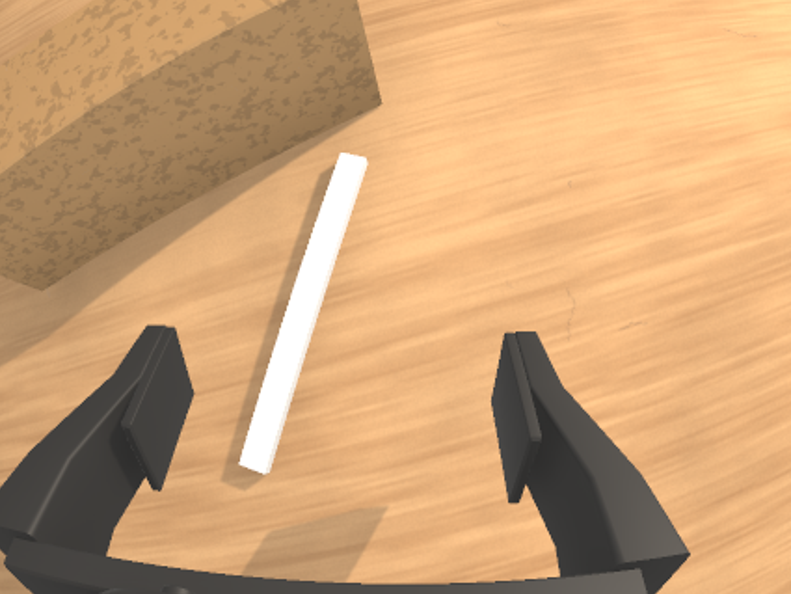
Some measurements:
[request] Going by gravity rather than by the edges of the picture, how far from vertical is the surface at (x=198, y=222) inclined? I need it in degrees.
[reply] 90
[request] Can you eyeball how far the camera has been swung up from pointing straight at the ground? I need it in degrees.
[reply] 14
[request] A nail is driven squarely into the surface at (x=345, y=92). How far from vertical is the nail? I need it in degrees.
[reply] 90
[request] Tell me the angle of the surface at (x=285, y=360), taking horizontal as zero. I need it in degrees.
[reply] 1
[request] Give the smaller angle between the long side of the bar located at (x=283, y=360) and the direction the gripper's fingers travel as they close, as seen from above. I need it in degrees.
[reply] 74
